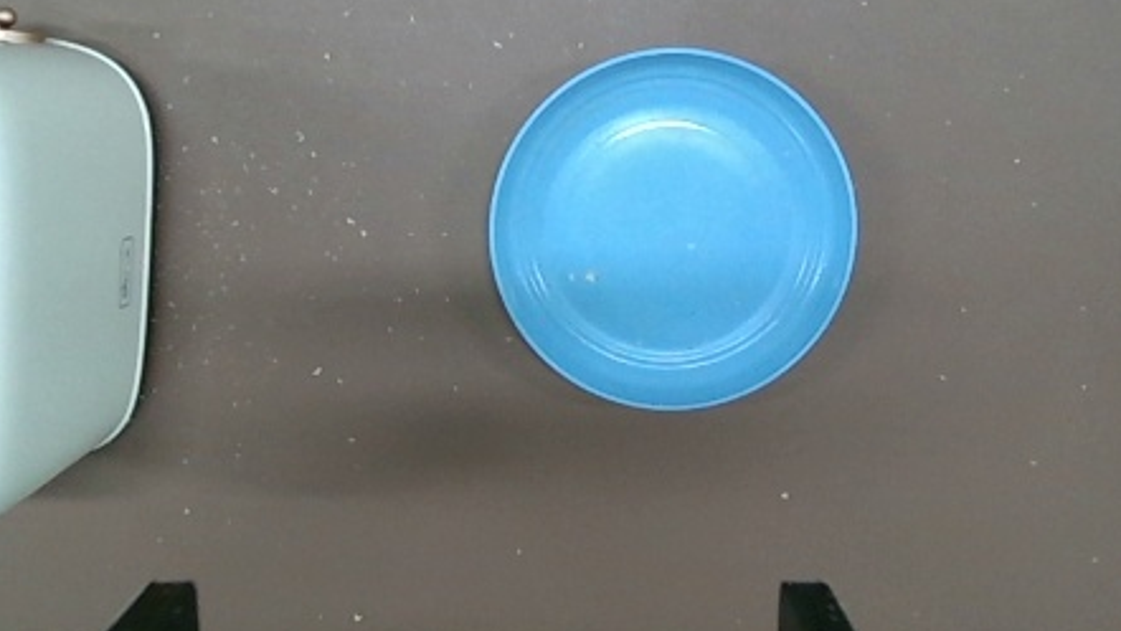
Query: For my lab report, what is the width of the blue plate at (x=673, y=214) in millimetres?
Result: 199 millimetres.
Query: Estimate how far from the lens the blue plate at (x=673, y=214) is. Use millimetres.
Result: 548 millimetres.
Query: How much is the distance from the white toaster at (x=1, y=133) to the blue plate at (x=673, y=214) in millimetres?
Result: 329 millimetres.
